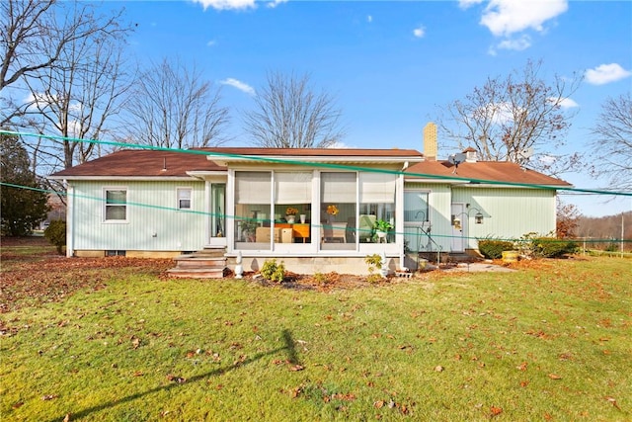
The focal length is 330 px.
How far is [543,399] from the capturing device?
9.93 ft

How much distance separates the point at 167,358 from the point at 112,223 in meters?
10.2

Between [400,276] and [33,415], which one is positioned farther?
[400,276]

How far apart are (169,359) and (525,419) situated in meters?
3.56

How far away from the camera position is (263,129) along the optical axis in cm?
2509

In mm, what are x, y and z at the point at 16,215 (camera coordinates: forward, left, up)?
(19344, 17788, -293)

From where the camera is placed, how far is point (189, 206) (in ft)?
40.0

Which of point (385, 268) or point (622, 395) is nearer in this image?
point (622, 395)

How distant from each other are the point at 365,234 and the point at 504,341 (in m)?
4.73

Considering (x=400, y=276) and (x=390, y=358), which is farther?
(x=400, y=276)

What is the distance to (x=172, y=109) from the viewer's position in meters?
25.5

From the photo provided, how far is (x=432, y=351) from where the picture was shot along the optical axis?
4.06 meters

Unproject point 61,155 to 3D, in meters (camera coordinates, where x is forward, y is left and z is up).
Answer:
(19.52, 15.23, 3.31)

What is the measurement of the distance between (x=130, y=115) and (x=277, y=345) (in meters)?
26.2

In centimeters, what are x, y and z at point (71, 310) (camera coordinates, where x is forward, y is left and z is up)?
(533, 400, -163)

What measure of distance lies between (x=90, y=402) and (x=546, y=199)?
15991 mm

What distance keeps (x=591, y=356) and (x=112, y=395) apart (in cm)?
531

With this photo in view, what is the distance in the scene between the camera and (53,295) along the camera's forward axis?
6199mm

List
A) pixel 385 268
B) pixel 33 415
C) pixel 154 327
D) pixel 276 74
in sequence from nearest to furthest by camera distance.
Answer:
1. pixel 33 415
2. pixel 154 327
3. pixel 385 268
4. pixel 276 74

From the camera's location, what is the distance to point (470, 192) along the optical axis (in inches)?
529

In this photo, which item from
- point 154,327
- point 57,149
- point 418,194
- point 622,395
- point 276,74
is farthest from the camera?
point 276,74

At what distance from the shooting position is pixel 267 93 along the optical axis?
24578 millimetres

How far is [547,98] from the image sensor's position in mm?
23891
